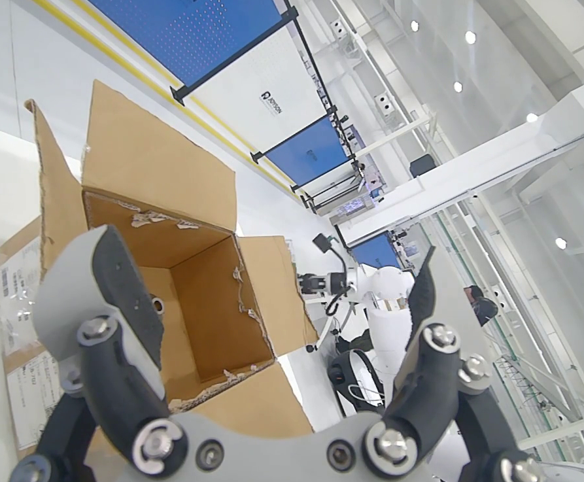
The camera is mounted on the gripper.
Question: Estimate how far from the lens the box @ (191, 309) is. Tell me briefly.
Answer: 0.57 m from the camera.

Question: closer to camera: the spot at (214, 109) or the spot at (580, 384)? Tell me briefly.
Answer: Going with the spot at (214, 109).

Question: What depth would a depth sensor at the camera report for the spot at (320, 362)? Tell me briefly.
Answer: Depth: 2.83 m.

Question: What's the camera-distance offset of the spot at (235, 108) beyond the spot at (257, 20)? Tell me briefly.
Answer: That's about 0.74 m.

Question: Is the spot at (239, 161) farther from the camera than the spot at (443, 47), or is it the other way around? Tell me briefly.
Answer: That's the spot at (443, 47).

